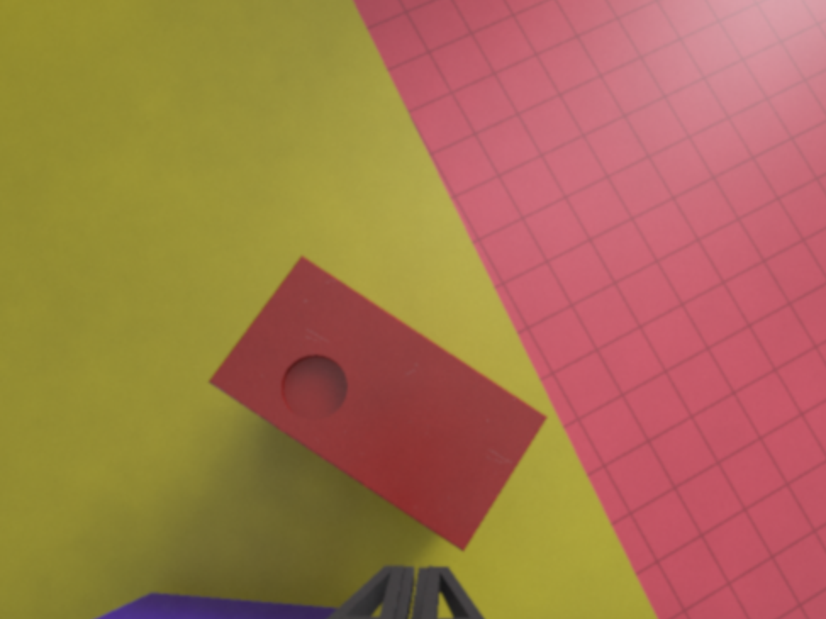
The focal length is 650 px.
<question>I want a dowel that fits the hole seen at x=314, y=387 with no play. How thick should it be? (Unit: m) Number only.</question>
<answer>0.017</answer>
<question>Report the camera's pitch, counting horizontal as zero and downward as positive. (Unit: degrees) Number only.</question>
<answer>76</answer>
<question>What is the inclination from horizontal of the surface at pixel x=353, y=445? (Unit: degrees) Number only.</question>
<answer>0</answer>
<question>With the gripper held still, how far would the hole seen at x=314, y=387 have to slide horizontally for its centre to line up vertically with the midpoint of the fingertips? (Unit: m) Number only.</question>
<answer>0.049</answer>
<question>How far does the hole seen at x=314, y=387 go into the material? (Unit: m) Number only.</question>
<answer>0.004</answer>
